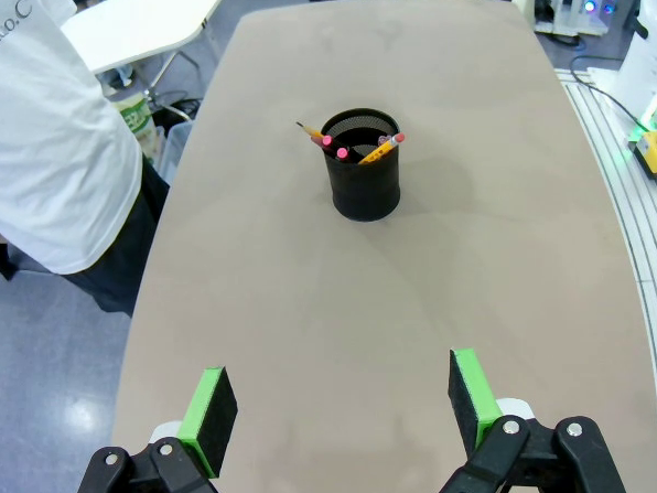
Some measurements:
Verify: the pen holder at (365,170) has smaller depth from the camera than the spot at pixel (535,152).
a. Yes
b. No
a
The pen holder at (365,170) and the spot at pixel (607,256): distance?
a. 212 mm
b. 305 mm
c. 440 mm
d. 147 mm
b
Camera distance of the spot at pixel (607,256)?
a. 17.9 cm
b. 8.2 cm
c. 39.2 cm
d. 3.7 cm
c
